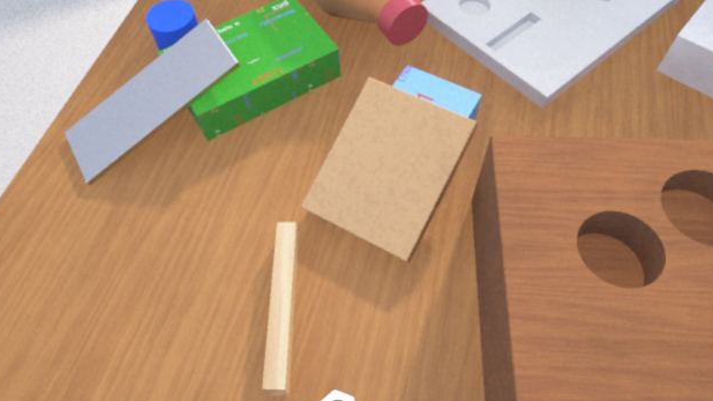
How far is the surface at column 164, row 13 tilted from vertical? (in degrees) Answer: 90
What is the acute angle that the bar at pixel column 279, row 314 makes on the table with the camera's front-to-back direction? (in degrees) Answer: 2
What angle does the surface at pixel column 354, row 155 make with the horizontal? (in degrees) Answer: 22
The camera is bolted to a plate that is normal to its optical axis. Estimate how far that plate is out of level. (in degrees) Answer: 30
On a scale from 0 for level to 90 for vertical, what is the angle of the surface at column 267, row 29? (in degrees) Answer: 0
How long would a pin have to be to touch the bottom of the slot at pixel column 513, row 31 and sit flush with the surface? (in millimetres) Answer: 7
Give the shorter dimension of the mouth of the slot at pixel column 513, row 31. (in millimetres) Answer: 9
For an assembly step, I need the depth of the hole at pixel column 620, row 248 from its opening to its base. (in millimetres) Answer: 22
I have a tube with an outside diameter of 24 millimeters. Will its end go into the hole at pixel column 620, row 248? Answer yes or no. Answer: yes
